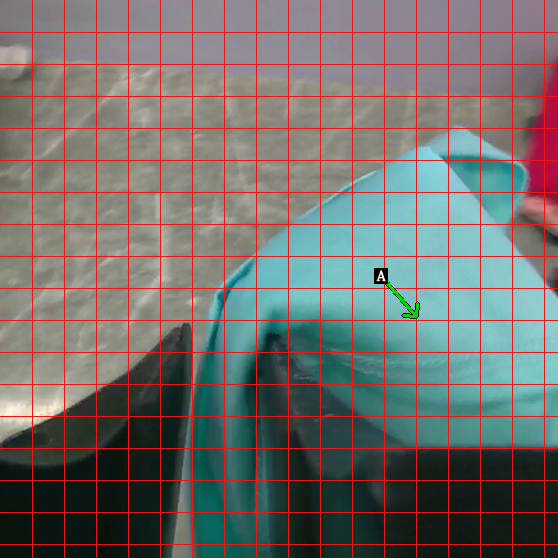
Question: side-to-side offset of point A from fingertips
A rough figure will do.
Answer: Right by 5 cm.

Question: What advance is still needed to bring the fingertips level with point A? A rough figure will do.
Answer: 1 cm.

